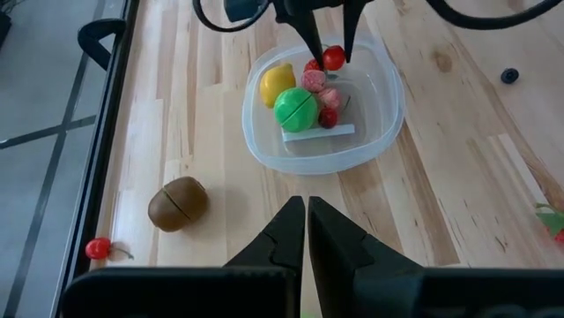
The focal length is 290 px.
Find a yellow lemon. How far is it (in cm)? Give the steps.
Location: (278, 79)
Edge pixels: (261, 96), (292, 68)
Span in the image = √((292 − 261)² + (96 − 68)²) = 42 px
Real span ≈ 5.1 cm
Depth = focal length × real span ÷ span in the image = 290 × 5.1 ÷ 42 = 35.2 cm
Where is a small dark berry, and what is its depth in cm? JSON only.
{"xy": [509, 75], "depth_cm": 30.0}
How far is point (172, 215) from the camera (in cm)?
30.0
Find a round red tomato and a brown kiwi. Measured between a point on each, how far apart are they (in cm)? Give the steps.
Round red tomato: at (333, 54), depth ≈ 32.0 cm
Brown kiwi: at (179, 202), depth ≈ 30.0 cm
Gap in the image plane ≈ 23.3 cm
Depth gap = 32.0 − 30.0 = 2.0 cm
Total distance = √(gap in the image plane² + depth gap²) = √(23.3² + 2.0²) = 23.4 cm
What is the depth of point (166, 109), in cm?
41.8
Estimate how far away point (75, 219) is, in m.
0.361
